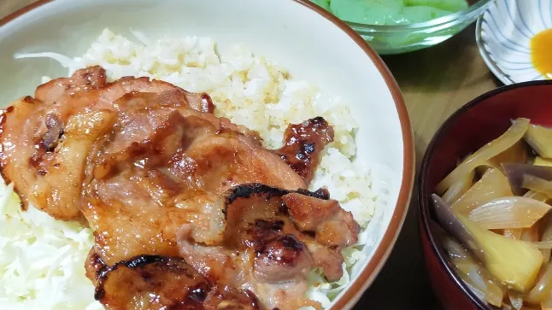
In this image, the depth of the glazed pork slice near (167, 175) is roughly 13.2 in.
The distance between the lens and the surface at (489, 214) is 13.2 in.
In camera coordinates, the grilled pork slice near (179, 309) has a depth of 12.0 in.
Measured from the camera, the surface at (200, 140) is 13.4 in away.
In camera coordinates, the surface at (293, 182) has a depth of 13.4 in.
The estimated distance from the grilled pork slice near (179, 309) to the glazed pork slice near (167, 175) is 2.2 in.
The range from the camera to the surface at (122, 2) is 15.1 in.
